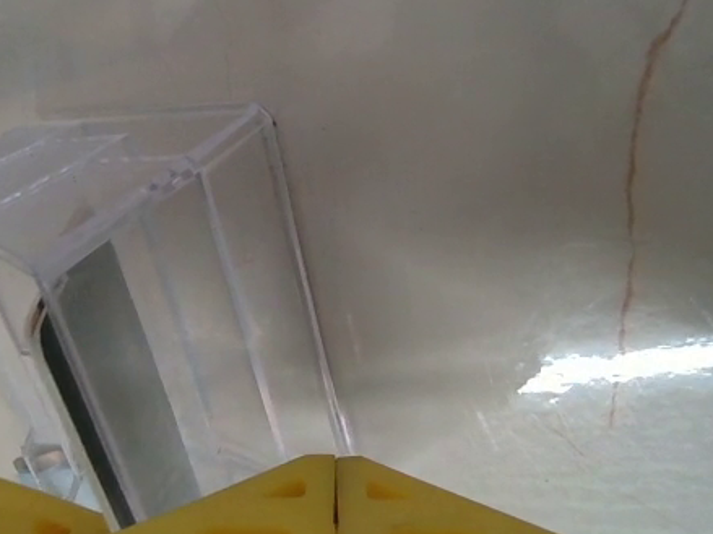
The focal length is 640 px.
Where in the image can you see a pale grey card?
(124,370)

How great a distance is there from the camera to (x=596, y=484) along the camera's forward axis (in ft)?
0.388

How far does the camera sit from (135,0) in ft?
0.438

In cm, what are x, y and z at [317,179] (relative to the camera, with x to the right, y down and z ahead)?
(-0.8, -1.7, 12.5)

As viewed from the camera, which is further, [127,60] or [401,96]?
[127,60]

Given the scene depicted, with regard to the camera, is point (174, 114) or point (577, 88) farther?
point (174, 114)

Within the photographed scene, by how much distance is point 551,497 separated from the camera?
12.6cm

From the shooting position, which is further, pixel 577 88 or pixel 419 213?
pixel 419 213

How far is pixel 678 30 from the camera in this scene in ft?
0.257

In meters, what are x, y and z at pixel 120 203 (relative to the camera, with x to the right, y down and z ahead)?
(-0.042, -0.011, 0.111)

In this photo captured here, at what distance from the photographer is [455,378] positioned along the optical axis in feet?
0.419

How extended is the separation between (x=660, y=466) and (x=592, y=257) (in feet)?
0.128

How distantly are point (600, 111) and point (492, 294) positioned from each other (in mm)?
37

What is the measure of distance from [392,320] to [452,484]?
4.2 cm

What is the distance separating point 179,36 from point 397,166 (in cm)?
5.6

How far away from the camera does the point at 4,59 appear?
7.01 inches

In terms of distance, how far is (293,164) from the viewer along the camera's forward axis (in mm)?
127

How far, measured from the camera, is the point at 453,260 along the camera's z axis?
115 mm
